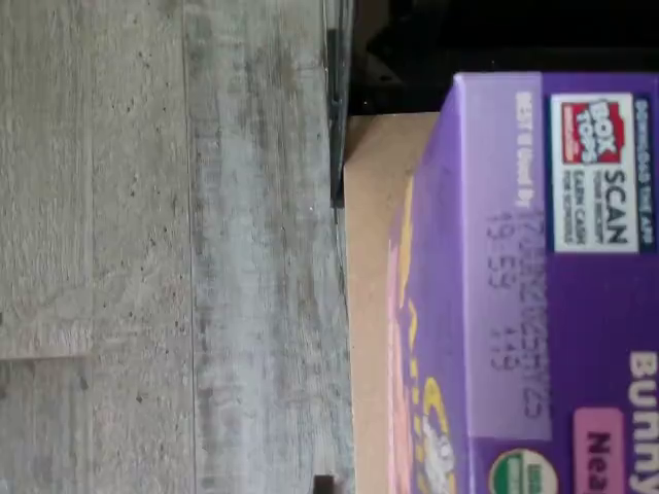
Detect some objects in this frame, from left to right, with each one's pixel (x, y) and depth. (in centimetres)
- brown cardboard sheet: [383, 151], 30.1 cm
- purple cardboard box: [523, 284], 9.5 cm

